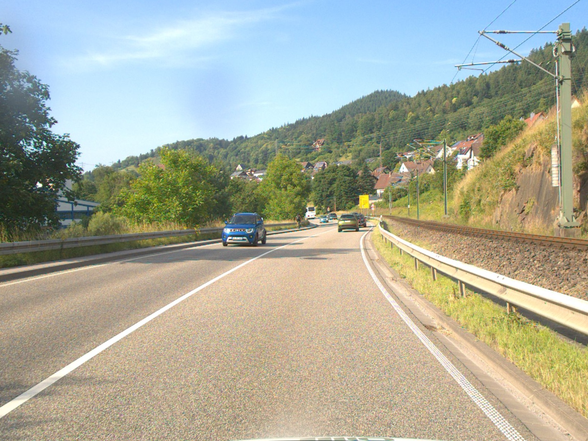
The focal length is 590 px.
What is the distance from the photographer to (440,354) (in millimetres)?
6457

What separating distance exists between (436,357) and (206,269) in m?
10.1

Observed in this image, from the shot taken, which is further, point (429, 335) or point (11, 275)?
point (11, 275)

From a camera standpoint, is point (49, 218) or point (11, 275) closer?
point (11, 275)

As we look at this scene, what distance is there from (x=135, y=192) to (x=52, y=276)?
2422 centimetres

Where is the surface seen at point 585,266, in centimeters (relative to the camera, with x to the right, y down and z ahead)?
(473, 72, 947)

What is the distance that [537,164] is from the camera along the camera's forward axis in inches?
1122

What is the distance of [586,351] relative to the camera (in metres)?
5.82

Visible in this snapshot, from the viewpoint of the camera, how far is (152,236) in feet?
92.4

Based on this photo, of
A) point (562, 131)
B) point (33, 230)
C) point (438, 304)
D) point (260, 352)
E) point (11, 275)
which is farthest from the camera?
point (562, 131)

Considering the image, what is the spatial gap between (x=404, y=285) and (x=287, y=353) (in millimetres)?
6650

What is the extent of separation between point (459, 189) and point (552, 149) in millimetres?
26276

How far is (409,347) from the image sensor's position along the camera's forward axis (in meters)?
6.74

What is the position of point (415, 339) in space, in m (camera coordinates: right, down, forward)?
(1.48, 1.39, 7.22)

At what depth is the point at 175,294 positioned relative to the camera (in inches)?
425

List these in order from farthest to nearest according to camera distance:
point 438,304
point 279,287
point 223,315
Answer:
1. point 279,287
2. point 438,304
3. point 223,315

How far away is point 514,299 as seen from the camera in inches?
298

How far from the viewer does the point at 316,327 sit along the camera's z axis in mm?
7849

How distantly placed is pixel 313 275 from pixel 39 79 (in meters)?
11.1

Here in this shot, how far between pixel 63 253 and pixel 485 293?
14007 mm

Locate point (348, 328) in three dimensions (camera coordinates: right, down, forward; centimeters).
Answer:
(72, 135, 779)

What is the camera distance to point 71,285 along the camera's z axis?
462 inches

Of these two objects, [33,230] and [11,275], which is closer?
[11,275]
